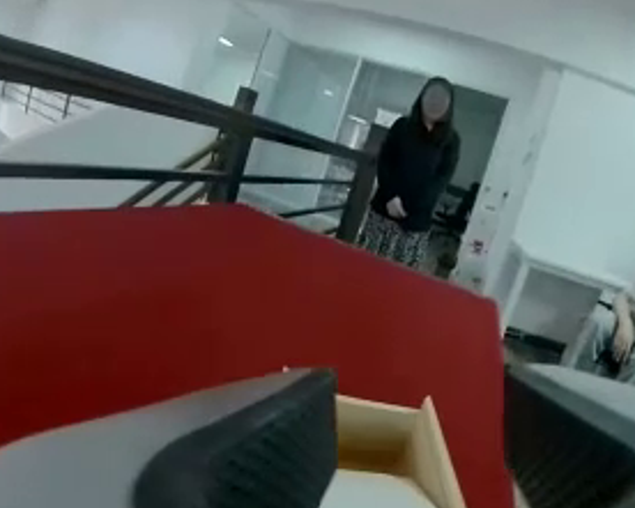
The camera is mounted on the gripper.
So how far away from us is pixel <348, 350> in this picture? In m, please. 0.50 m
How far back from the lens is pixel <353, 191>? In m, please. 2.59 m
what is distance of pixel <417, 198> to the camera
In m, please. 1.87 m
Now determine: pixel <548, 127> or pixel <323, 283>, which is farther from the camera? pixel <548, 127>
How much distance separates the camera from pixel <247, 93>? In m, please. 3.08 m
